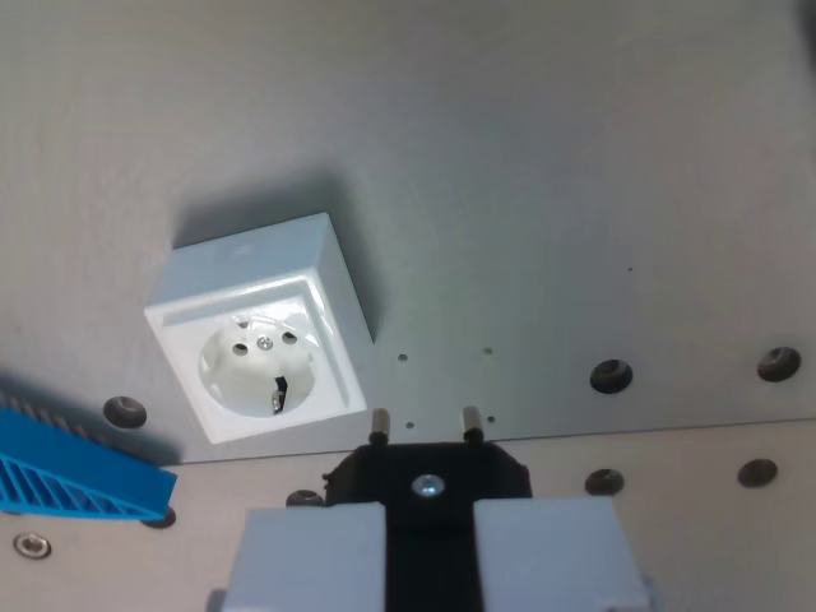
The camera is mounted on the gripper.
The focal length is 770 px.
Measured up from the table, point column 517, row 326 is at 0.0 inches.
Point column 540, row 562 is 7.9 inches above the table.
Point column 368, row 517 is 7.6 inches above the table.
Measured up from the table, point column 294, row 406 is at 2.0 inches.
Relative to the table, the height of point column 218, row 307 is 1.8 inches.
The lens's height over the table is 10.6 inches.
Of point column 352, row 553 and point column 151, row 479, point column 151, row 479 is lower.
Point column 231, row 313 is 1.9 inches above the table.
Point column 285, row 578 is 7.9 inches above the table.
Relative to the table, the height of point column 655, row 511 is 0.0 inches.
